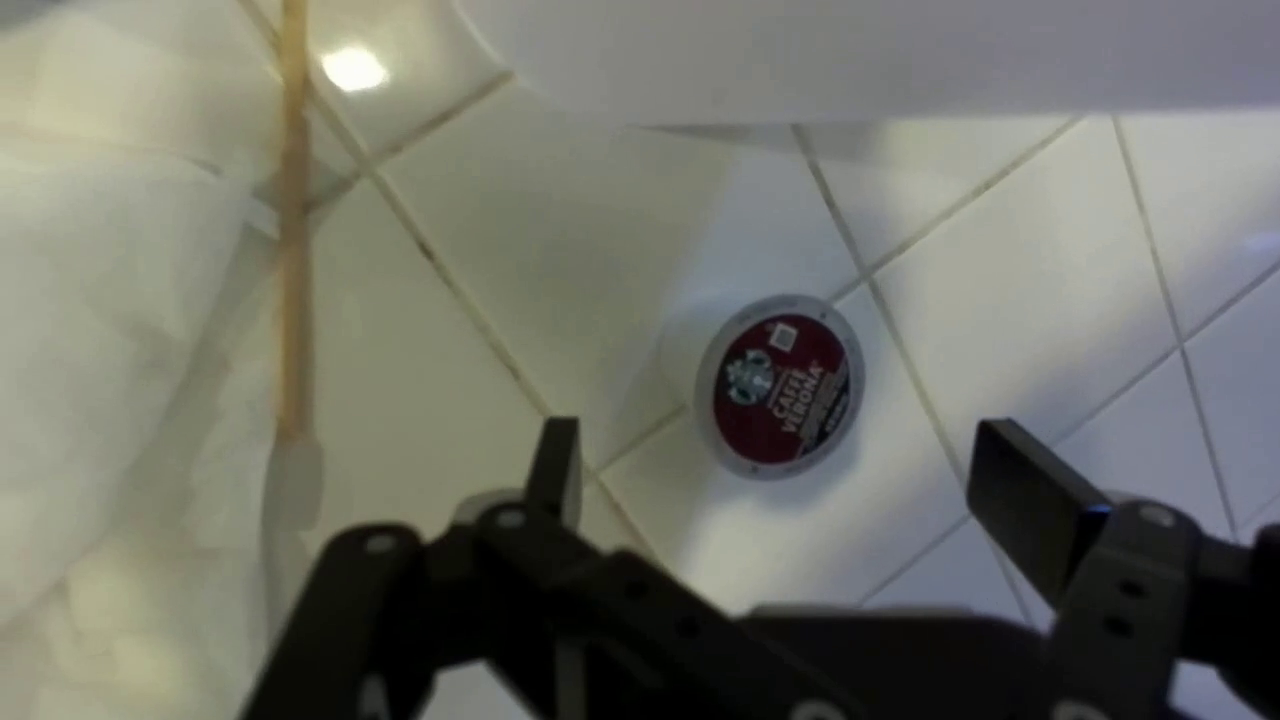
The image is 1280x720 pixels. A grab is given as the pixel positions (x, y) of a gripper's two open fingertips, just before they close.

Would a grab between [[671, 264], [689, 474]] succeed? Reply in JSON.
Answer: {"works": true}

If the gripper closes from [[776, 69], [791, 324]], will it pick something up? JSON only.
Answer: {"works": false, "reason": "finger_hits_object"}

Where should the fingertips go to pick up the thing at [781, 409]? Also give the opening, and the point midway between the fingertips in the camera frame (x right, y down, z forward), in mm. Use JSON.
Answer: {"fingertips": [[671, 466], [798, 256]], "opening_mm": 73, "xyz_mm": [27, 0, 218]}

